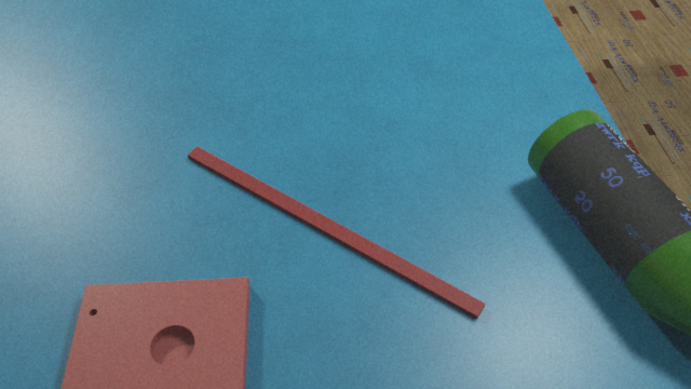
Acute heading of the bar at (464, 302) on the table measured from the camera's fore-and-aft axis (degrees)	56
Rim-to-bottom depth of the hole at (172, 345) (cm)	0.8
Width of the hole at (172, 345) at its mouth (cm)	2.7
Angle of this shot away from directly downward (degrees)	40
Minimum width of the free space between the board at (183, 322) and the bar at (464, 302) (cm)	6.3
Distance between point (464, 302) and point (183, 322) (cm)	18.2
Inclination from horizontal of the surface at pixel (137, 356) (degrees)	0
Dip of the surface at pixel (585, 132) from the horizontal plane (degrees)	10
